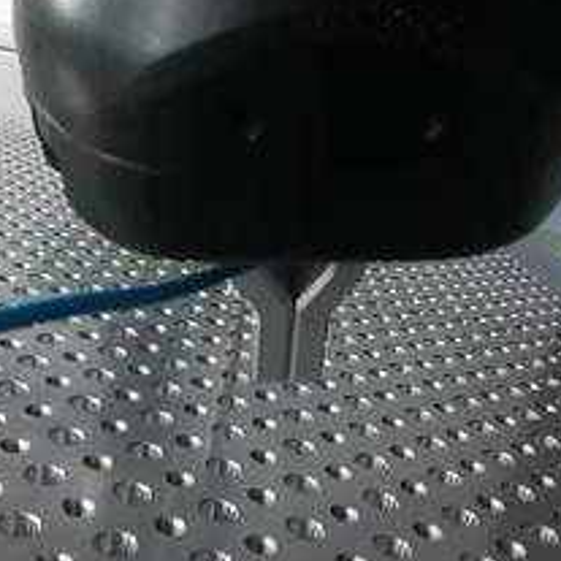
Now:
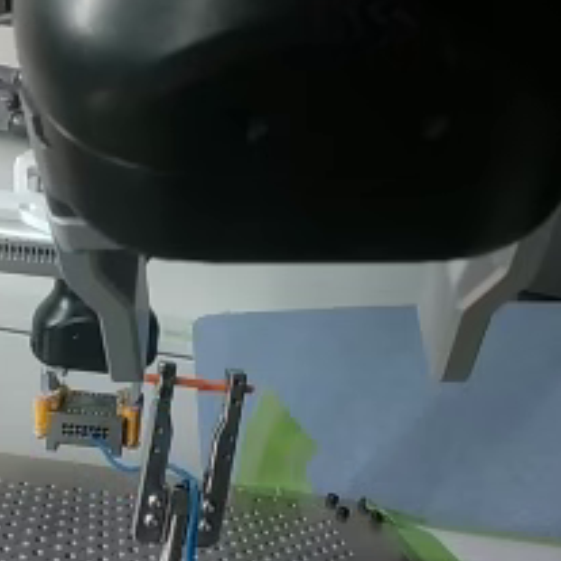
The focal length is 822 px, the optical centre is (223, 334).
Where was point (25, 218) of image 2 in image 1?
out of view
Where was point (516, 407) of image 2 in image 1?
out of view
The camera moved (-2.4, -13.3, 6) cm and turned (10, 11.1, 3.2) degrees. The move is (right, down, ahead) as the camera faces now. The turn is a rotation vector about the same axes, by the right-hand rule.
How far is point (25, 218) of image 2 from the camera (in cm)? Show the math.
Match in image 1: out of view, so can't triangulate
Estimated depth: about 36.8 cm
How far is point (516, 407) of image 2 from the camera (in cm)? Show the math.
Match in image 1: out of view, so can't triangulate
Estimated depth: about 102.1 cm
